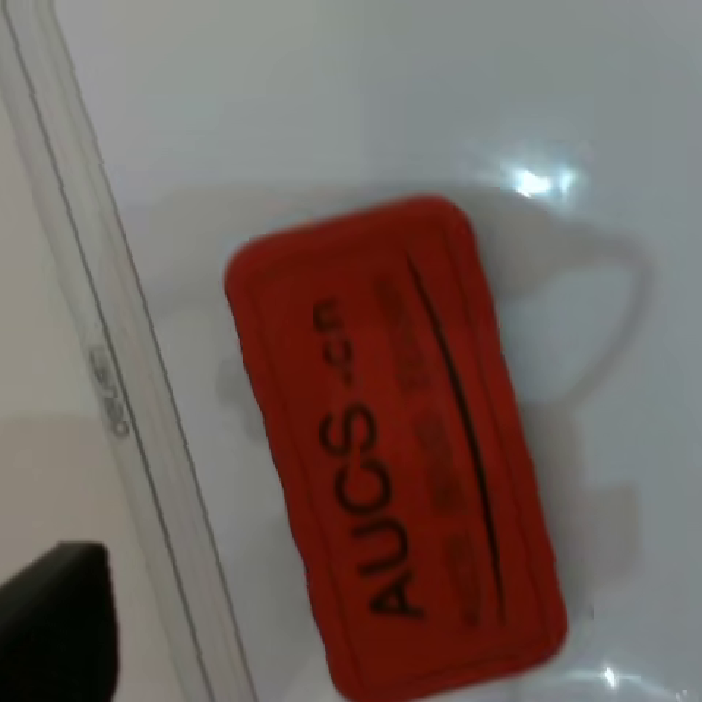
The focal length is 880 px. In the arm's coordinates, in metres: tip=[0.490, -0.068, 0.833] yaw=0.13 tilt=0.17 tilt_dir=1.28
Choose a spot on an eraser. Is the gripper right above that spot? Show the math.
Eraser: at (394, 455)
Spot straight below the gripper: (400, 413)
Offset right in the image ~ -0.001 m
Offset up in the image ~ -0.010 m
Image right, in the arm's axes = (cos(yaw), sin(yaw)) = (cos(0.13), sin(0.13)) = (0.992, 0.130)
Image up, in the arm's axes = (-sin(yaw), cos(yaw)) = (-0.130, 0.992)
Move = offset right * image right + offset up * image up = -0.001 * (0.992, 0.130) + (-0.010) * (-0.130, 0.992) = (0.000, -0.010) m
New position = tip + move = (0.490, -0.068) + (0.000, -0.010) = (0.490, -0.078) m
Distance to move = sqrt(0.000**2 + (-0.010)**2) = 0.010 m
Lined up (within 0.02 m)? 0.010 < 0.02, so yes
